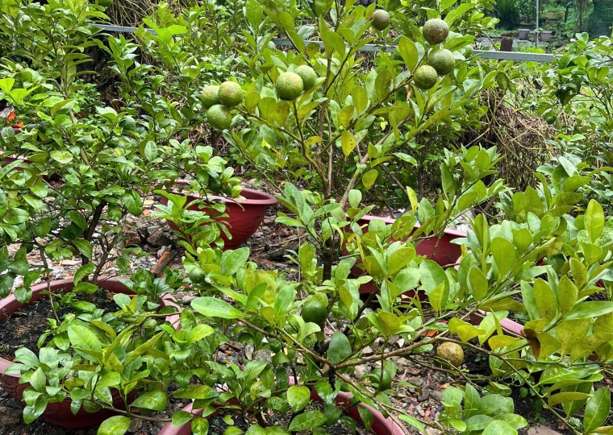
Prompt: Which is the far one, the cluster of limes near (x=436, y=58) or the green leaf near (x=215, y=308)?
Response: The cluster of limes, it's more distant.

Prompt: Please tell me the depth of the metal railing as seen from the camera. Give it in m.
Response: Estimated at 2.60 meters.

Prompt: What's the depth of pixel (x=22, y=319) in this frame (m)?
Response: Roughly 1.95 meters.

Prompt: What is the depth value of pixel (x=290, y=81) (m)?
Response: About 1.13 meters from the camera.

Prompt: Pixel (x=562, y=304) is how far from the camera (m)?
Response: Pixel (x=562, y=304) sits about 1.03 meters away.

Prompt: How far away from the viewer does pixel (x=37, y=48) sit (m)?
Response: I'd say 1.97 meters.

